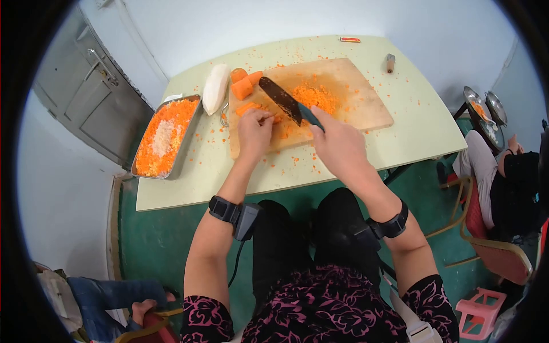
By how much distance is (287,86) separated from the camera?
1.341 feet

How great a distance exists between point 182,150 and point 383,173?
3.790 ft

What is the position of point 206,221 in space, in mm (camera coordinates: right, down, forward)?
(-140, 86, 278)

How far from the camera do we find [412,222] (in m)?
0.233

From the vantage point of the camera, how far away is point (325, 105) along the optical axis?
1.218 feet

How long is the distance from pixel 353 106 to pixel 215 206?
358mm

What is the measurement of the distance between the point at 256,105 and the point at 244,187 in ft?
0.662

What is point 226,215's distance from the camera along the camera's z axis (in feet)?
0.933

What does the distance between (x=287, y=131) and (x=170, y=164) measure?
278mm

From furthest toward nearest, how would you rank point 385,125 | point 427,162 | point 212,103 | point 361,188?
point 427,162 > point 212,103 > point 385,125 > point 361,188

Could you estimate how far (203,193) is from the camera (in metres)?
0.353

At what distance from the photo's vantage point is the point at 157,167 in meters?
0.340

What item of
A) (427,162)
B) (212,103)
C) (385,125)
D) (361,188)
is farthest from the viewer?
(427,162)

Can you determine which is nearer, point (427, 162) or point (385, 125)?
point (385, 125)

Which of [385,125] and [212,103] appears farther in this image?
[212,103]

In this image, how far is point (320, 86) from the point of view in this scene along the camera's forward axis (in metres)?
0.398

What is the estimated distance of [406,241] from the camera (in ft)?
0.749

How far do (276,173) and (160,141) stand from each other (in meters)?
0.302

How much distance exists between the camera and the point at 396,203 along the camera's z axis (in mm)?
234

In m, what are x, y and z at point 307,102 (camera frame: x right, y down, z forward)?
(0.048, -0.160, 0.375)

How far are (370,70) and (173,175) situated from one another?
2.050ft

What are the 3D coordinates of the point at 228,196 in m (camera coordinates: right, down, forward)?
(-0.099, 0.040, 0.289)

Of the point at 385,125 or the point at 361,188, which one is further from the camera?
the point at 385,125
